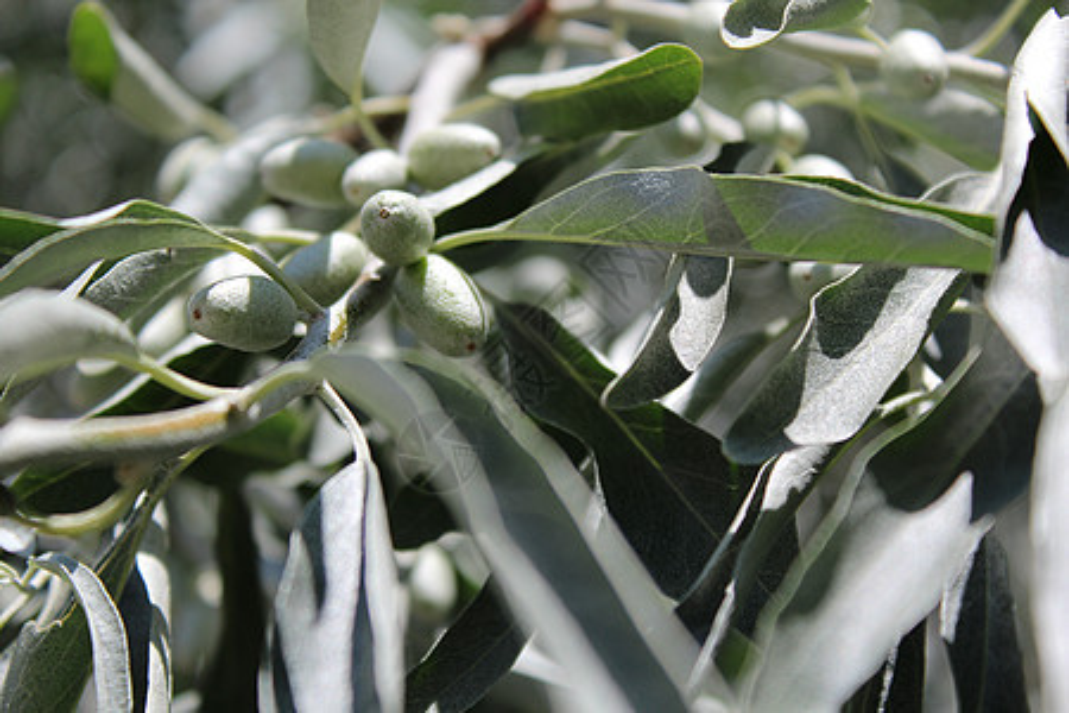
> How far is the cluster of fruit @ (350, 253) from the green leaf @ (747, 219), in millimetres? Answer in JSON.
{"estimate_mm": 53}
> is the cluster of fruit @ (350, 253) thinner than 70 millimetres across
Answer in JSON.
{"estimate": true}
> Grasp planning: width of the unripe olive @ (243, 312), in millimetres? Answer in JSON.
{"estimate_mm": 8}
> Let me know the length of the unripe olive @ (243, 312). Report lengths in millimetres. Answer in JSON.
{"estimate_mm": 12}
> How far does the green leaf @ (747, 219) extend at its longest, in millimetres? Answer in JSON.
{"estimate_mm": 59}
